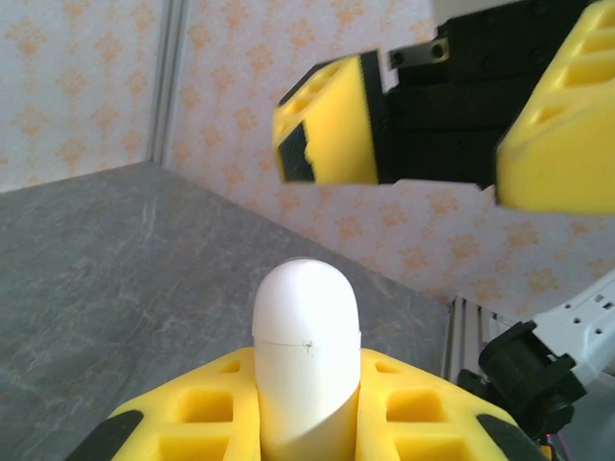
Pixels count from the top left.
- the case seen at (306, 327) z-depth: 6.7 centimeters.
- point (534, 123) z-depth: 7.9 centimeters.
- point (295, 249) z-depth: 70.1 centimeters.
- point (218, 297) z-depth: 52.3 centimeters.
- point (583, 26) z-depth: 9.4 centimeters.
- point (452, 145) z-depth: 16.6 centimeters.
